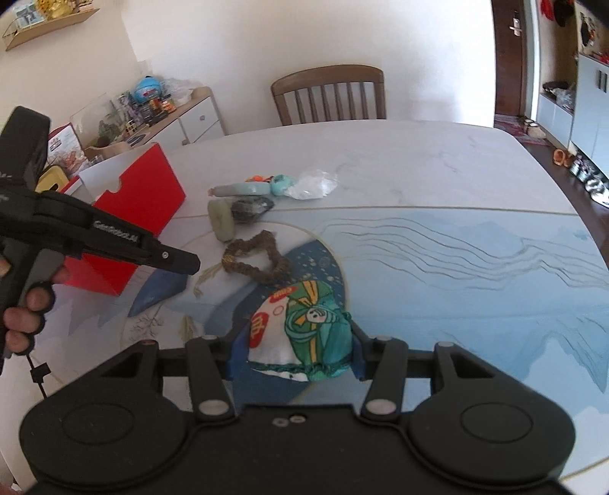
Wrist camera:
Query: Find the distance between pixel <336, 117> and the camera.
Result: Around 1.095 m.
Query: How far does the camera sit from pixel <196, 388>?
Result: Around 0.063 m.
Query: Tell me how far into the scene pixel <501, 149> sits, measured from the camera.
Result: Around 0.360 m.
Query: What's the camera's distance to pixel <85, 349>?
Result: Around 0.263 m.
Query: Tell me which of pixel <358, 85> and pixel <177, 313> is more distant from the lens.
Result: Pixel <358, 85>.
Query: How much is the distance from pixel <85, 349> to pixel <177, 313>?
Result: Around 0.147 m.
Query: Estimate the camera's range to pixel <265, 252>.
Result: Around 0.307 m.
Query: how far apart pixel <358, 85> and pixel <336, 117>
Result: Around 0.179 m.
